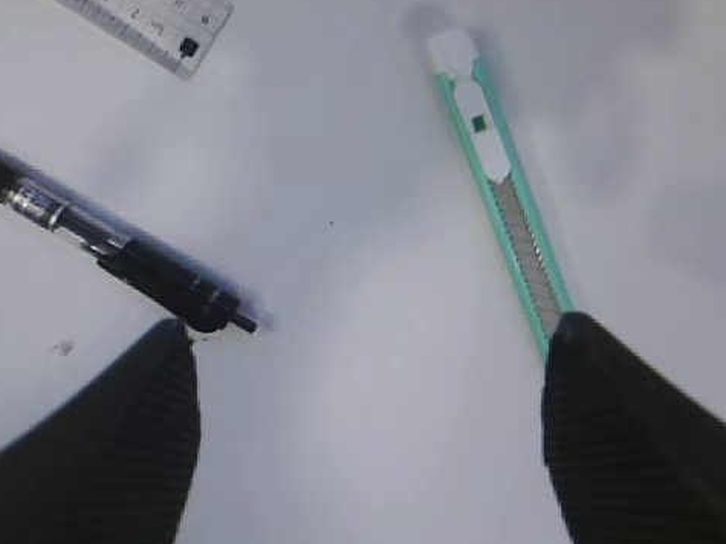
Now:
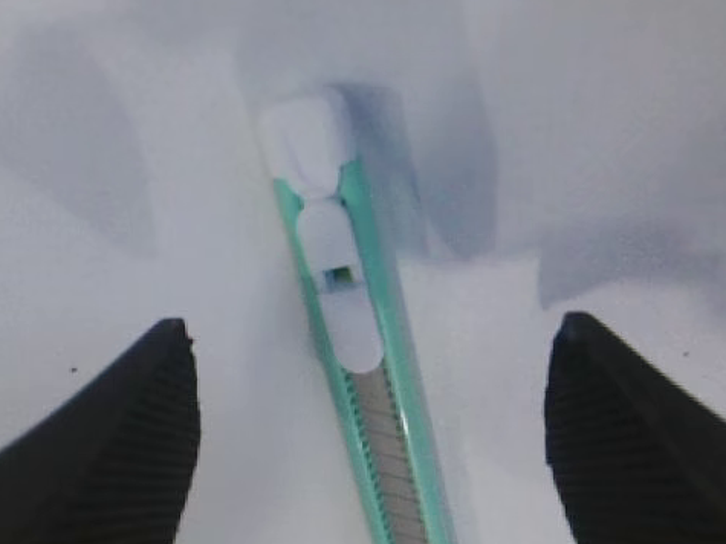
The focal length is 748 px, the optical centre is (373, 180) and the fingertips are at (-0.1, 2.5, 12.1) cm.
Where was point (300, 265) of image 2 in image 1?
[457, 117]
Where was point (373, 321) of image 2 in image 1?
[503, 149]
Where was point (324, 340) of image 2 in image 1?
[475, 162]
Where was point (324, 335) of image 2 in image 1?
[475, 159]
